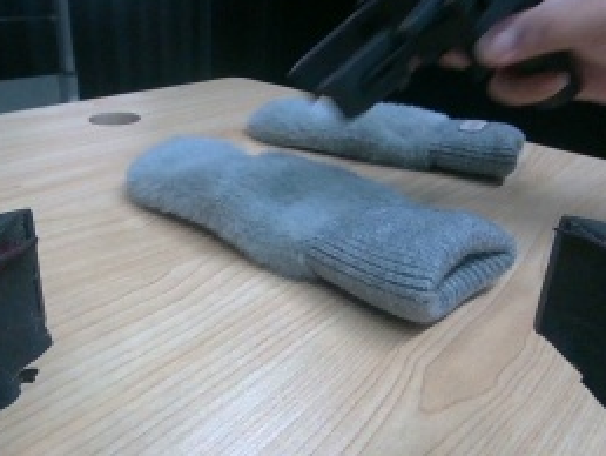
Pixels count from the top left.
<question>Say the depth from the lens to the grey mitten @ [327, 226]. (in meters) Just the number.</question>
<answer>0.247</answer>
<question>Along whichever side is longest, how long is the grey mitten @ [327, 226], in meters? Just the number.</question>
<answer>0.208</answer>
